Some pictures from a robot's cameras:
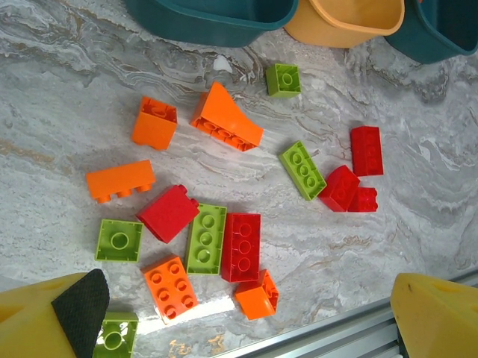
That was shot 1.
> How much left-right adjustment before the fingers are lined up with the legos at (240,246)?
0.5 centimetres left.
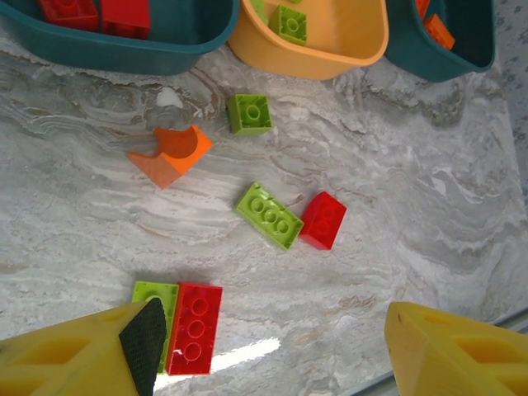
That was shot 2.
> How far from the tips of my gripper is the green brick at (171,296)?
Approximately 17.2 centimetres.
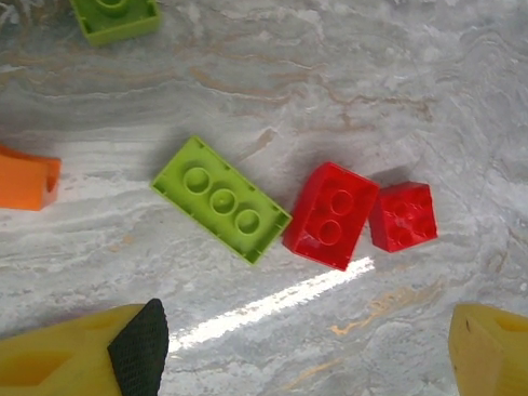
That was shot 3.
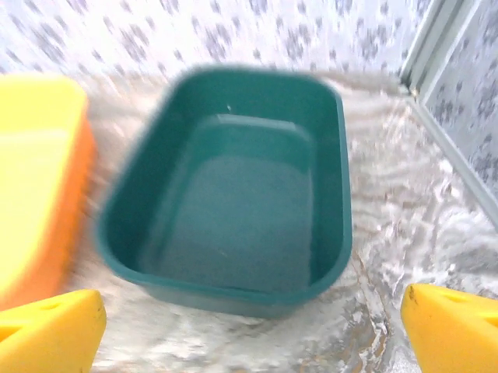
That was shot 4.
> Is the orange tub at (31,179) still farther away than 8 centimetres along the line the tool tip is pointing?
Yes.
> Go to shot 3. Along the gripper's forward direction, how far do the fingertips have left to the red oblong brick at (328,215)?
Approximately 11.2 centimetres.
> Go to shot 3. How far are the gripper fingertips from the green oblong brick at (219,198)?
Approximately 12.2 centimetres.
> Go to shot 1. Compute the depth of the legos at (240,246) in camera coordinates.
Approximately 28.0 centimetres.
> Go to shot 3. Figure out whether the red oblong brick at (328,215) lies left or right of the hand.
Right.
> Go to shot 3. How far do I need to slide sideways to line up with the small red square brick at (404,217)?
5.4 centimetres right.
